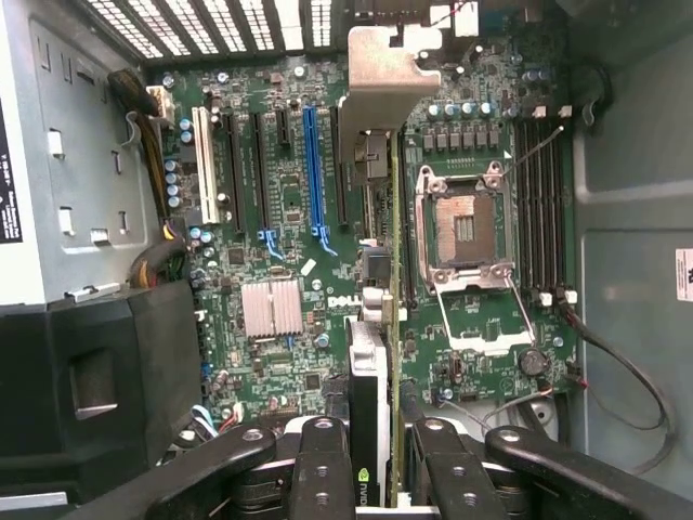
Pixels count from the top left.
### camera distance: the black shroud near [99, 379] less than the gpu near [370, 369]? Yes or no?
no

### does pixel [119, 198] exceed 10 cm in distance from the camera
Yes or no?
yes

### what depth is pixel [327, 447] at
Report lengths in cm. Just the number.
9.5

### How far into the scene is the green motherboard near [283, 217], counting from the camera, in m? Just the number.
0.337

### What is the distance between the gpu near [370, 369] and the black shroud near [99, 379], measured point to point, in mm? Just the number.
157

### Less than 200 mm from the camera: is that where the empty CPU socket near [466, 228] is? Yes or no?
no

